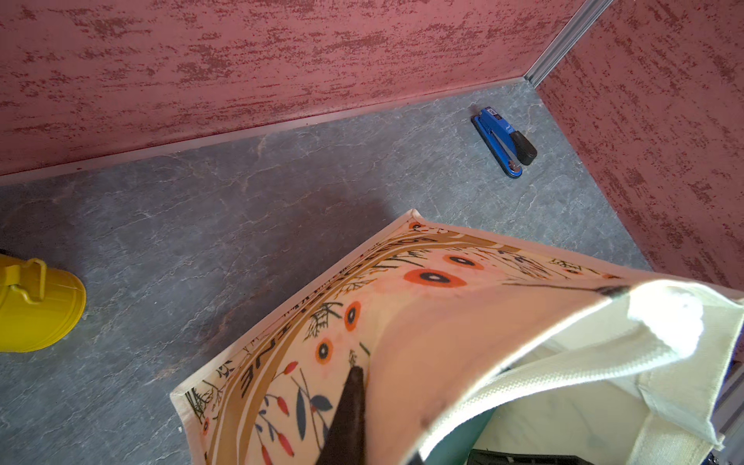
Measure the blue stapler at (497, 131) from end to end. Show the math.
Real size ≈ 14.2 cm
Endpoints: (481, 110), (523, 165)
Size in the image = sqrt((523 - 481)^2 + (165 - 110)^2) = 69 px
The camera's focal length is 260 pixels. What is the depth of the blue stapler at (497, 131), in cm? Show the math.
Distance = focal length * real size / size in the image = 260 * 14.2 / 69 = 53.5 cm
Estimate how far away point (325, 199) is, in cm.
45.0
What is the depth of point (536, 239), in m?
0.516
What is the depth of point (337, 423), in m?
0.071
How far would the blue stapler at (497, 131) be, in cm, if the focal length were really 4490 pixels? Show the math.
Distance = focal length * real size / size in the image = 4490 * 14.2 / 69 = 924.0 cm
